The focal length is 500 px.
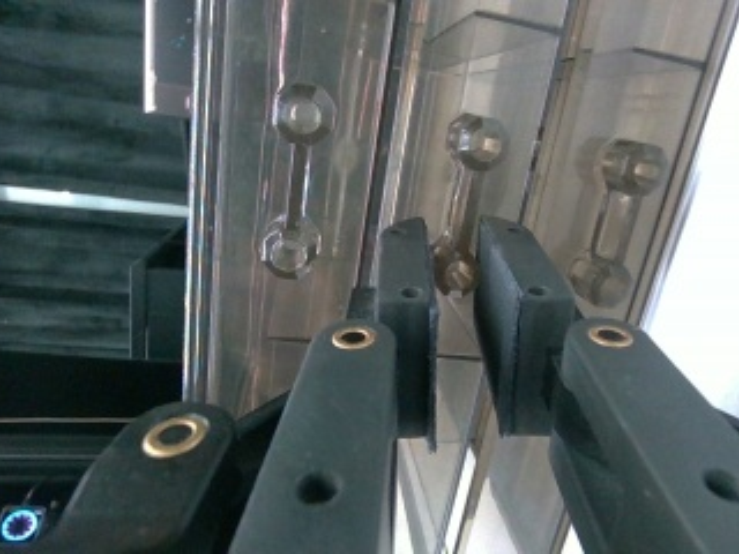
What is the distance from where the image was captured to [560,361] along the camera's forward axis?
7.6 cm

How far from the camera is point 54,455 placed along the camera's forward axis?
3.517ft

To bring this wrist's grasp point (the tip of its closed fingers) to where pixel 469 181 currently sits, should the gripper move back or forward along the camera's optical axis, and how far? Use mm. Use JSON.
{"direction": "back", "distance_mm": 18}

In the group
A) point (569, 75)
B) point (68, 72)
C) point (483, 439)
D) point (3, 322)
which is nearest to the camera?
point (569, 75)

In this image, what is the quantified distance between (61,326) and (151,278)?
84.0 centimetres

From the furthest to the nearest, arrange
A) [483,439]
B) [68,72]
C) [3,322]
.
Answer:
1. [3,322]
2. [68,72]
3. [483,439]

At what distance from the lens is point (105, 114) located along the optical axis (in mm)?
1681

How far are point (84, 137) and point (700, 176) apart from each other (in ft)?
6.294

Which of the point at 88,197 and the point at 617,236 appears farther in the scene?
the point at 88,197

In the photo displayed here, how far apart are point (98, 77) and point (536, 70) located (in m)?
1.884

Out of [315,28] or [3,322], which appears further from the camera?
[3,322]

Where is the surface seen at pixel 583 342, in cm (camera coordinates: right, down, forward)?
(3.1, 0.9, 6.9)

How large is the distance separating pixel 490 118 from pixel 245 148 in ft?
0.150

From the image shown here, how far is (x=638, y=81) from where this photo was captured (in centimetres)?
10.0

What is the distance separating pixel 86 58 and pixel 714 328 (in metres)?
1.929

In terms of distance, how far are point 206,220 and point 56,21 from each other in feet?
6.268

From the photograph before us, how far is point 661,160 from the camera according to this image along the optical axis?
0.328 feet

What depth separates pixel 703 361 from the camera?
0.099 meters

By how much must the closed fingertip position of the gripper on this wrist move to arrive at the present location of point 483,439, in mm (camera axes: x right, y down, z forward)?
(6, 35, 2)

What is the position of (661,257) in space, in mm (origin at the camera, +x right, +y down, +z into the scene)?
(69, -5, 111)

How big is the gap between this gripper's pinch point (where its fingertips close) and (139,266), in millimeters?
1284

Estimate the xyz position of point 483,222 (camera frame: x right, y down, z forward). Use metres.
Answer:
(0.022, -0.010, 0.095)

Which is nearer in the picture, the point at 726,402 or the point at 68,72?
the point at 726,402

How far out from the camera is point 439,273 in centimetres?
9.9

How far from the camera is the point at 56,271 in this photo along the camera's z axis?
5.942 ft

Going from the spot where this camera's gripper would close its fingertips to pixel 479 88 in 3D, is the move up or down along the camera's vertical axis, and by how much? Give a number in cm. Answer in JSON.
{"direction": "up", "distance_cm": 3.6}

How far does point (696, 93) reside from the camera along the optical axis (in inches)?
3.99
